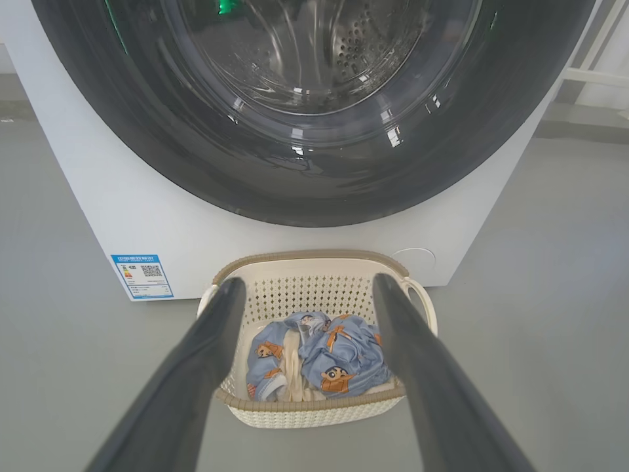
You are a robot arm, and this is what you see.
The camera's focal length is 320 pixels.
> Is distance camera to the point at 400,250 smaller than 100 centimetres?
yep
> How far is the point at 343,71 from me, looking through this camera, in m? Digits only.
0.377
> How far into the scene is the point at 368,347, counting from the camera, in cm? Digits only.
44.0
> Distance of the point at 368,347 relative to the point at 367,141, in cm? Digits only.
26.6
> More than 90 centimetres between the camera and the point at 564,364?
nope
